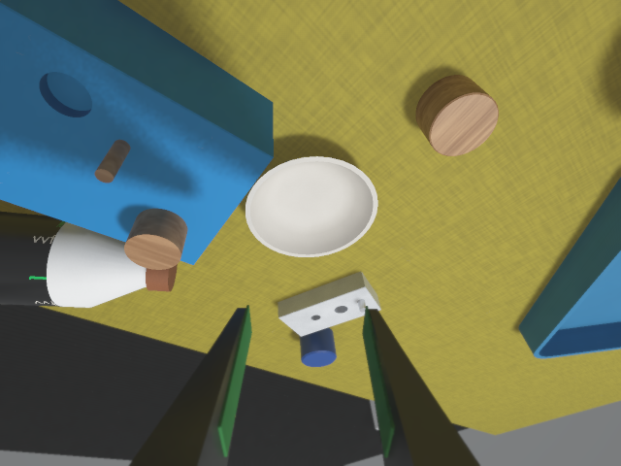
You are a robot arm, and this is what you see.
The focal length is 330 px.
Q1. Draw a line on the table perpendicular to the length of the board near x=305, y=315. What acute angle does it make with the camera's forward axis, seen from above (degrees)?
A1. 27

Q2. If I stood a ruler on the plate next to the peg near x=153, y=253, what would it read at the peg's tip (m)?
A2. 0.017

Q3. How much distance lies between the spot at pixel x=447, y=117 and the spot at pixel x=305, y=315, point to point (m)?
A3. 0.199

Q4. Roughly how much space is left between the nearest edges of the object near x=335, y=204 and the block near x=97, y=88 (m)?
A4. 0.012

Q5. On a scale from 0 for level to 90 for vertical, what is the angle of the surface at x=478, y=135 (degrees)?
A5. 0

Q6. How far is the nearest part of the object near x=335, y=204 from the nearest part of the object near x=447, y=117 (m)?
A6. 0.037

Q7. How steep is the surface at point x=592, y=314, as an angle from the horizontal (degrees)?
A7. 0

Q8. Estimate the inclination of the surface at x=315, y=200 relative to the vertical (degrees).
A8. 90

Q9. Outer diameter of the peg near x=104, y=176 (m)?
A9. 0.006

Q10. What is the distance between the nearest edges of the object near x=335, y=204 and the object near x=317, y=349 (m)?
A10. 0.130

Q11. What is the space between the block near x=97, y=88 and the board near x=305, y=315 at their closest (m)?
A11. 0.127

